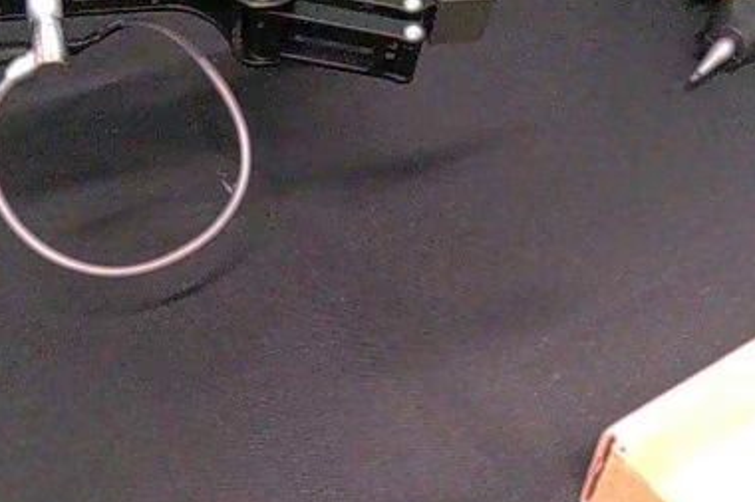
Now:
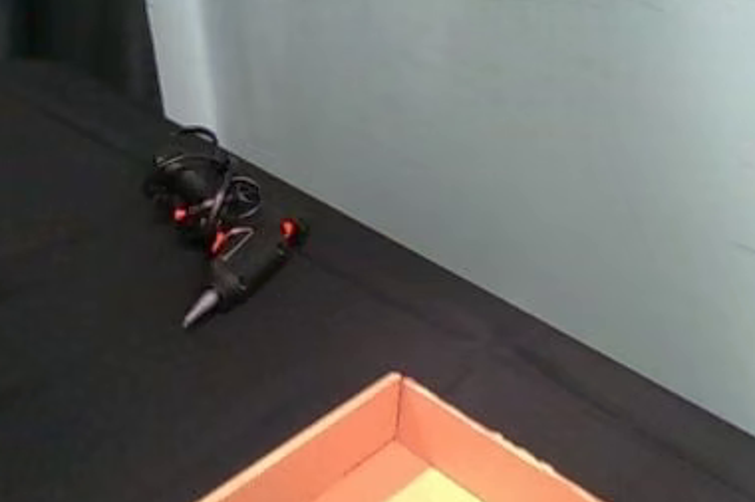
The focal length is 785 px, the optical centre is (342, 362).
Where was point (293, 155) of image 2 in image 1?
out of view
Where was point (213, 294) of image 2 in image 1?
[729, 44]
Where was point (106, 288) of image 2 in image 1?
[572, 26]
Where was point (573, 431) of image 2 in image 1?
out of view
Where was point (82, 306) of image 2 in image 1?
[548, 44]
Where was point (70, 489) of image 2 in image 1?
[585, 257]
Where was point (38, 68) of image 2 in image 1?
out of view
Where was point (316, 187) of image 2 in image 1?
out of view
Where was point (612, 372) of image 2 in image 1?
out of view
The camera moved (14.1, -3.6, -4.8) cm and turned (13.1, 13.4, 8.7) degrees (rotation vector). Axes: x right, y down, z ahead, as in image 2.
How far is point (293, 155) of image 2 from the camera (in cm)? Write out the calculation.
Same point in image 1: out of view, so can't triangulate
Depth by eye ≈ 102.4 cm
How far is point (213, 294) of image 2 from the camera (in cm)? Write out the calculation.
Same point in image 1: (729, 44)
Lens distortion: small
Corrected for the turn = (729, 44) rotated by (-13.1, -13.4, -8.7) degrees = (472, 220)
Shift in x = 472 - 213 = 259 px
Pixels from centre = 472 - 342 = 130 px
Depth = (focal length × move right - pixels from centre × move ahead) / shift = (785 × 14.1 - 130 × (-4.8)) / 259 = (11068.5 - (-624)) / 259 = 11692.5 / 259 = 45.1 cm
